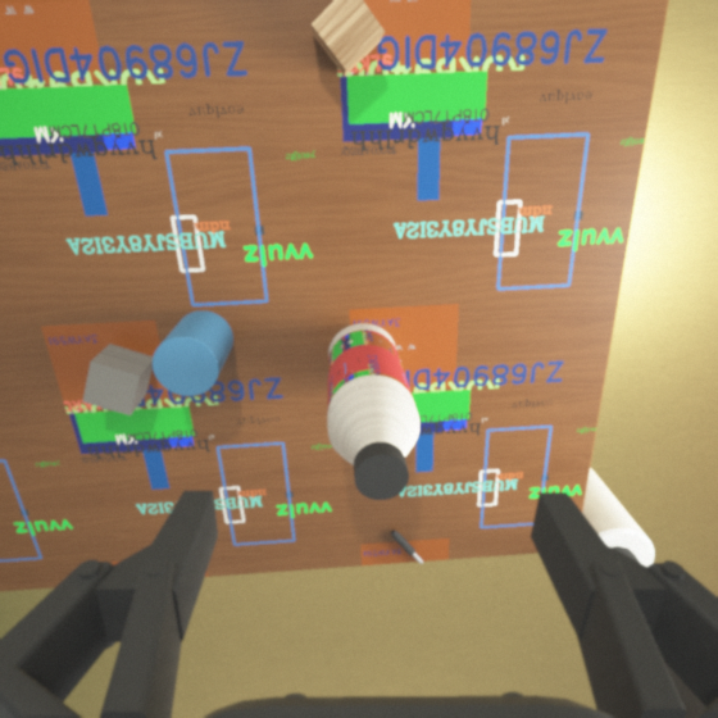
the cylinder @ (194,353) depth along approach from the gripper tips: 214 millimetres
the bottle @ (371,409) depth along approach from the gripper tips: 145 millimetres
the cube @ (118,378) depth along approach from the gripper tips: 237 millimetres
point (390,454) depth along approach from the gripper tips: 109 millimetres
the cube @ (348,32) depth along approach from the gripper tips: 250 millimetres
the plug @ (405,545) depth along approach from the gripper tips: 271 millimetres
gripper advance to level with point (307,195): 280 millimetres
